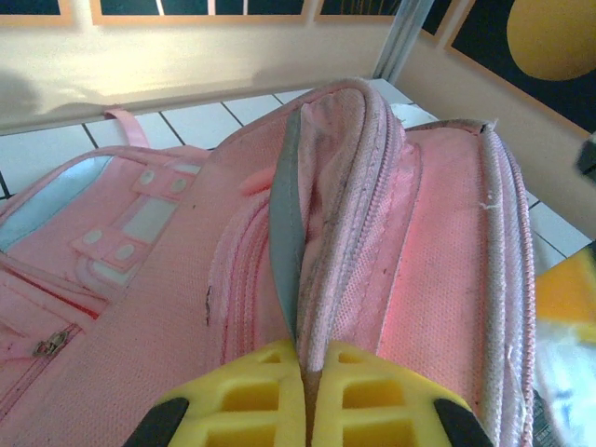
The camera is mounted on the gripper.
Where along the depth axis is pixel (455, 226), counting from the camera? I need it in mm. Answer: 107 mm.
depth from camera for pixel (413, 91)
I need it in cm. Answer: 80.6 cm.
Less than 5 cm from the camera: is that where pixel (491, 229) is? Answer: No.
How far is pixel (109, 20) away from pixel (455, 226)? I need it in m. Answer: 0.491 m.
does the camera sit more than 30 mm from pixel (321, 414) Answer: Yes.
